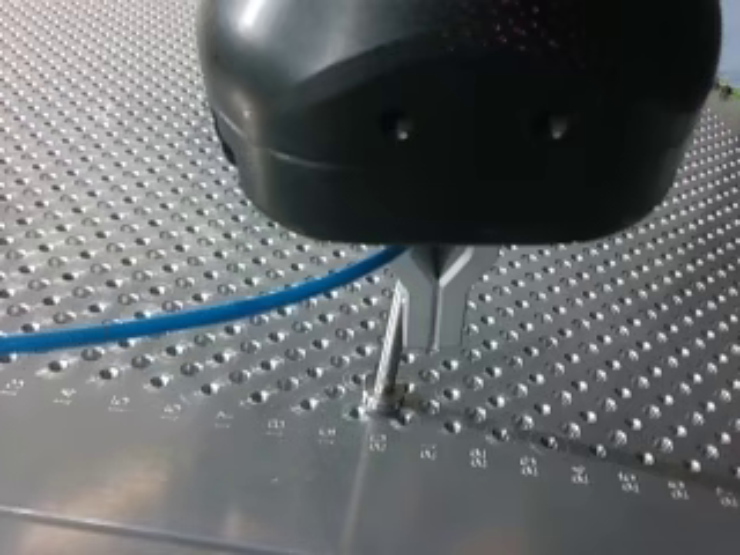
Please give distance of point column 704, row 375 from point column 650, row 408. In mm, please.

46 mm

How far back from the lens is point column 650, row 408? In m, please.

0.314 m

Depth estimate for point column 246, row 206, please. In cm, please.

41.2 cm

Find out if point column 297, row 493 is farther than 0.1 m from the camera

yes

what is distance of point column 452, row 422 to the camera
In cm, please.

28.7 cm

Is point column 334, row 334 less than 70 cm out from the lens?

yes

